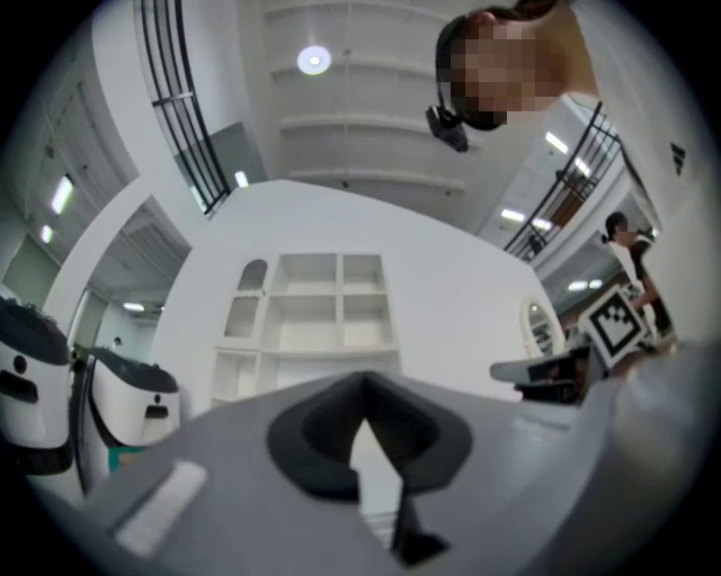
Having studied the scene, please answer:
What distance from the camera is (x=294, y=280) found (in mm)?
1219

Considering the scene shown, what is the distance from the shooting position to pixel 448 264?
142.0 centimetres

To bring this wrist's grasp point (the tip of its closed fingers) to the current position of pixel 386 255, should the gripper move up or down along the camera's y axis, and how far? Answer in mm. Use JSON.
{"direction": "up", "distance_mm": 329}

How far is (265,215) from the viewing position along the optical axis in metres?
1.637

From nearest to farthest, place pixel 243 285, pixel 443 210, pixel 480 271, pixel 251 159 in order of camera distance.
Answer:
1. pixel 243 285
2. pixel 480 271
3. pixel 251 159
4. pixel 443 210

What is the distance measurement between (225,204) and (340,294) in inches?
89.04

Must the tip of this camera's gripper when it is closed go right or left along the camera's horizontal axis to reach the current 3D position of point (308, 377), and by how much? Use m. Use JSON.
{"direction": "left", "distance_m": 0.316}

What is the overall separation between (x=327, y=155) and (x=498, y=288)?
496.7 centimetres

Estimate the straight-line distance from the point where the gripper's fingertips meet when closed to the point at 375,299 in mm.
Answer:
888

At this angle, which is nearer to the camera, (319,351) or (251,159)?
(319,351)

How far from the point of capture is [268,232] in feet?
4.880

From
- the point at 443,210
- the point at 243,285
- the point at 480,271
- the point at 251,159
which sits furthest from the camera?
the point at 443,210

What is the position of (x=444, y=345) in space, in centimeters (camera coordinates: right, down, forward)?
(55.5, 38.5, 103.5)

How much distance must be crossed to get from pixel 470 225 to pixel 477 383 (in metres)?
6.397

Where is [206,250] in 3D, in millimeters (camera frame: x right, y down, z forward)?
(-1567, -389, 1348)

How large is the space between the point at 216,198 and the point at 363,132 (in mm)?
3842

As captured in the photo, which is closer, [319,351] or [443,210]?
[319,351]

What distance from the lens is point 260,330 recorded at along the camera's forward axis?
2.527 feet

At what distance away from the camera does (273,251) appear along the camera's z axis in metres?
1.356

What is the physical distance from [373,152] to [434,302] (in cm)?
474.0

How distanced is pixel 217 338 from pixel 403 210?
6.648 ft

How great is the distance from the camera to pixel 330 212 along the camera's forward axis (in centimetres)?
169.8

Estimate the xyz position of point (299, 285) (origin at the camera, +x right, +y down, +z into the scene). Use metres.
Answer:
(-0.458, -0.024, 1.206)

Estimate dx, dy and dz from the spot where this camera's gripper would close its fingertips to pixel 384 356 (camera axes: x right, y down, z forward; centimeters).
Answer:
(12.8, 33.9, 82.7)

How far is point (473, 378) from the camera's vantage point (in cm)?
92.8

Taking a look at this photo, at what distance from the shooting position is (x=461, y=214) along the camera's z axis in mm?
5607
